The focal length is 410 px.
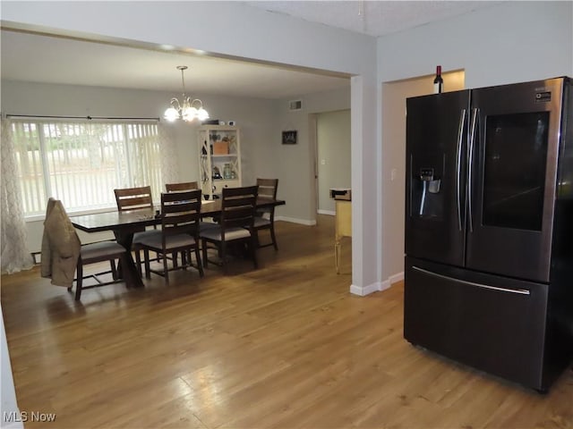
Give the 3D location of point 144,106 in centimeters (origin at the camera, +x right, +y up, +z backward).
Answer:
(-208, 158, -602)

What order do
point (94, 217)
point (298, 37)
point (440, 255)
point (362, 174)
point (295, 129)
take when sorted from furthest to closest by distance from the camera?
point (295, 129) > point (94, 217) > point (362, 174) > point (298, 37) > point (440, 255)

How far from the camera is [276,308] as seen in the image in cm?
357

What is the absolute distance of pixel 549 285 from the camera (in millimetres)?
2113

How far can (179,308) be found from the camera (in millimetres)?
3637

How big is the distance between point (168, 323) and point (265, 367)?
1.10 meters

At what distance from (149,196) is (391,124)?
3120mm

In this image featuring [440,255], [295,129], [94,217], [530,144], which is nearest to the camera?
[530,144]

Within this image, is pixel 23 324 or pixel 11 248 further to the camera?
pixel 11 248

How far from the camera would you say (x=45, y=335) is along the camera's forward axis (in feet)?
10.4

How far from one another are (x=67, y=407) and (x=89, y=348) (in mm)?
733

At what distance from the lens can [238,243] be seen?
208 inches

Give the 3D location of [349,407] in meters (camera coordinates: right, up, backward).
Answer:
(0.34, -1.03, -2.18)

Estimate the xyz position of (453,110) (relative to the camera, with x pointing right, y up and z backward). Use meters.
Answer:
(0.96, 0.60, -2.35)

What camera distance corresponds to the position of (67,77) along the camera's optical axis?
4824 millimetres

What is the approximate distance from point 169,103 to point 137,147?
0.84 metres

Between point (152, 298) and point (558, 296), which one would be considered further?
point (152, 298)

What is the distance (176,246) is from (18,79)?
2.86 meters

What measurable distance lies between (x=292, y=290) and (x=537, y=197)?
2.44 metres

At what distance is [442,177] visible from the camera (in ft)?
8.04

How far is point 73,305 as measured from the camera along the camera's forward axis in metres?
3.79

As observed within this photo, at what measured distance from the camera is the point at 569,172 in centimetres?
215
